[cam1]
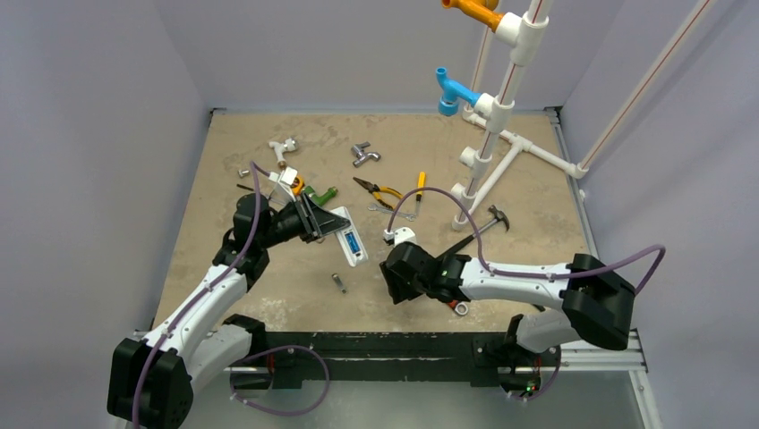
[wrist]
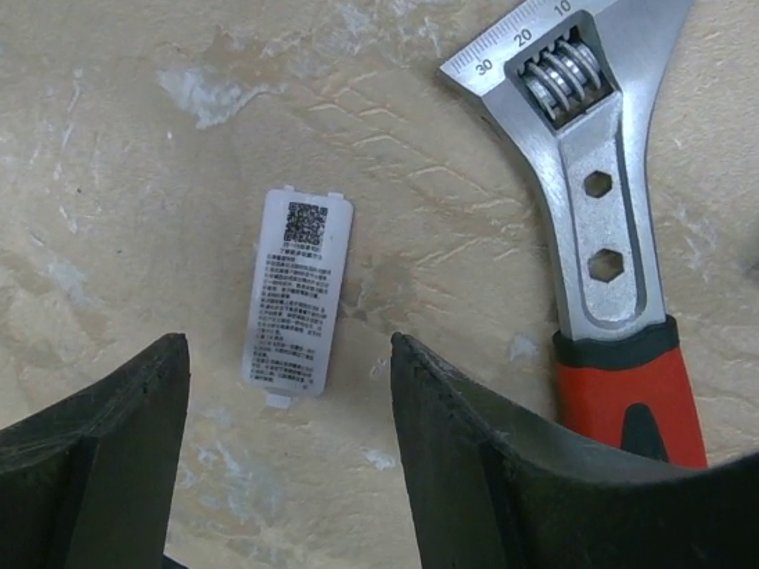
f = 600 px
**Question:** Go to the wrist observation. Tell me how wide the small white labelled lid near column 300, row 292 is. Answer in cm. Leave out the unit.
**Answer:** 2.4

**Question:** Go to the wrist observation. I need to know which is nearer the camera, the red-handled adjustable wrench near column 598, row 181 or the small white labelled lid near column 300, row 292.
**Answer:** red-handled adjustable wrench

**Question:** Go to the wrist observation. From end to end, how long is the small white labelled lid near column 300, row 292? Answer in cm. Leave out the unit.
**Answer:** 6.0

